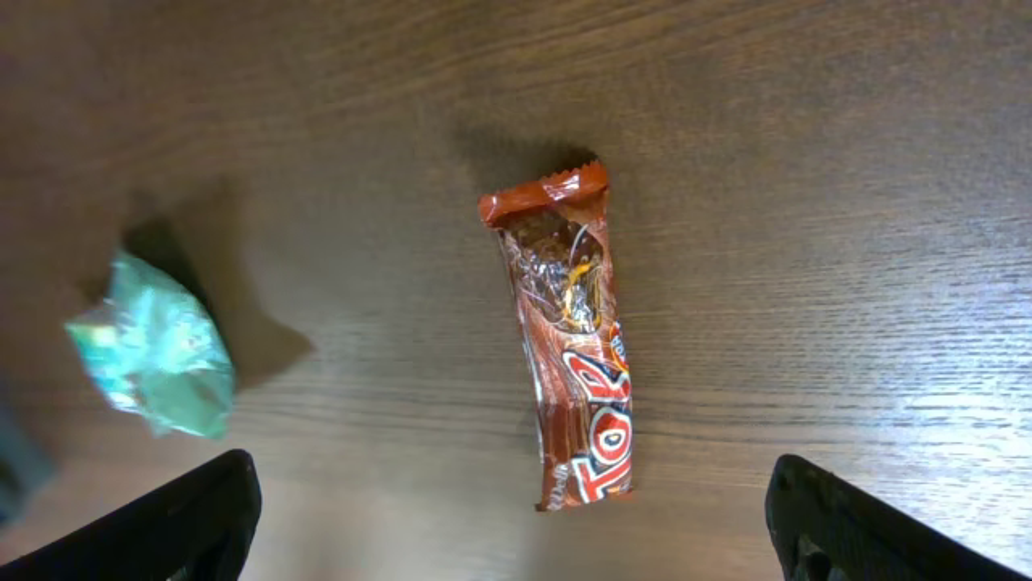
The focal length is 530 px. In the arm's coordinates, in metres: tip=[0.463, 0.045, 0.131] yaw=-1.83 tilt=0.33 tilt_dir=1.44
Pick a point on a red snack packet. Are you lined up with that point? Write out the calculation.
Red snack packet: at (545, 215)
Spot straight below the gripper: (623, 227)
Offset right in the picture ≈ -0.026 m
Offset up in the picture ≈ 0.010 m
Picture right, in the arm's axes = (cos(yaw), sin(yaw)) = (cos(-1.83), sin(-1.83)) = (-0.256, -0.967)
Picture up, in the arm's axes = (-sin(yaw), cos(yaw)) = (0.967, -0.256)
Move = offset right × picture right + offset up × picture up = -0.026 × (-0.256, -0.967) + 0.010 × (0.967, -0.256) = (0.016, 0.023) m
New position = tip + move = (0.463, 0.045) + (0.016, 0.023) = (0.479, 0.068) m
Distance to move = √(0.016² + 0.023²) = 0.028 m
Lined up (within 0.02 m)? 0.028 ≥ 0.02, so no
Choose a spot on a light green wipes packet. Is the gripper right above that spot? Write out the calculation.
Light green wipes packet: at (155, 357)
Spot straight below the gripper: (623, 227)
Offset right in the picture ≈ -0.247 m
Offset up in the picture ≈ -0.095 m
Picture right, in the arm's axes = (cos(yaw), sin(yaw)) = (cos(-1.83), sin(-1.83)) = (-0.256, -0.967)
Picture up, in the arm's axes = (-sin(yaw), cos(yaw)) = (0.967, -0.256)
Move = offset right × picture right + offset up × picture up = -0.247 × (-0.256, -0.967) + (-0.095) × (0.967, -0.256) = (-0.029, 0.263) m
New position = tip + move = (0.463, 0.045) + (-0.029, 0.263) = (0.434, 0.308) m
Distance to move = √((-0.029)² + 0.263²) = 0.265 m
Lined up (within 0.02 m)? 0.265 ≥ 0.02, so no
